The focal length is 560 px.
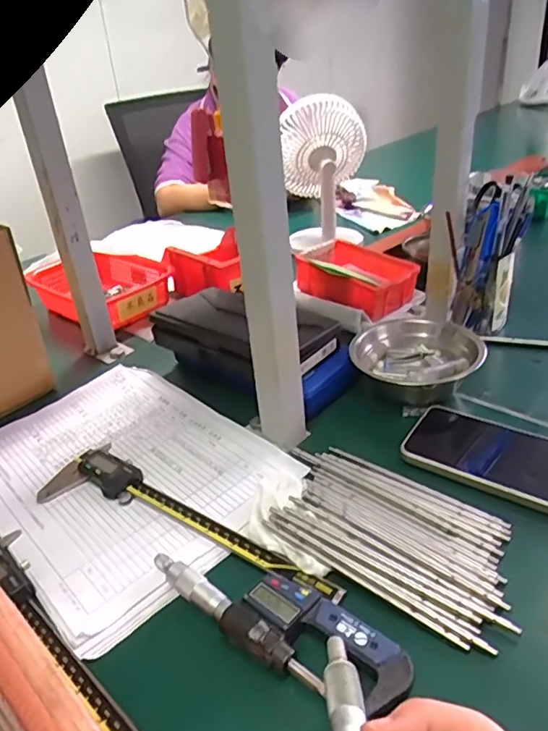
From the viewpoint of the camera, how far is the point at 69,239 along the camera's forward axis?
0.624 m

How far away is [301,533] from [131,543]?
13.4cm

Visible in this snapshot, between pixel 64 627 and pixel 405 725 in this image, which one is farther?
pixel 64 627

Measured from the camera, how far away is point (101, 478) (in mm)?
489

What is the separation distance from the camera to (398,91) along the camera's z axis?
164.1cm

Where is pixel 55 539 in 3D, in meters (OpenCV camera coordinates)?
(-0.175, 0.139, 0.446)

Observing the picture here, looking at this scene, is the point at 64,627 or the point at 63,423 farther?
the point at 63,423

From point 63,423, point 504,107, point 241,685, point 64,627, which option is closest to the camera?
point 241,685

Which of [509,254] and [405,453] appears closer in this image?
[405,453]

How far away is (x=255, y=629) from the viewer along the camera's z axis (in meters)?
0.346

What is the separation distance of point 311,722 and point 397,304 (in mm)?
521

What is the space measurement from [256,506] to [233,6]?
340 mm

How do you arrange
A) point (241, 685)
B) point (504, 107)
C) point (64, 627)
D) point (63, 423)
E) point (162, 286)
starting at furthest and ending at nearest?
point (504, 107) → point (162, 286) → point (63, 423) → point (64, 627) → point (241, 685)

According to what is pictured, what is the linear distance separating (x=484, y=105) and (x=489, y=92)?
8.2cm

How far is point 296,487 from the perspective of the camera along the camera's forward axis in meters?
0.456

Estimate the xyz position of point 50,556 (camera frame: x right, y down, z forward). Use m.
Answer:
(-0.173, 0.148, 0.432)

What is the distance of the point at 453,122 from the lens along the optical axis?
0.518m

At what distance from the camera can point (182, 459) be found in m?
0.515

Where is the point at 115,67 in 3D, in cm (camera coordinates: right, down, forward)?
(-41.5, -77.8, 145.8)

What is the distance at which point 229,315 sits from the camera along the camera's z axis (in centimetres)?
58.8

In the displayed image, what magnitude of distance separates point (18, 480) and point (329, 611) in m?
0.313

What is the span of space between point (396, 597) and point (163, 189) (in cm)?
102.4

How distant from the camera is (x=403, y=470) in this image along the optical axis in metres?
0.467
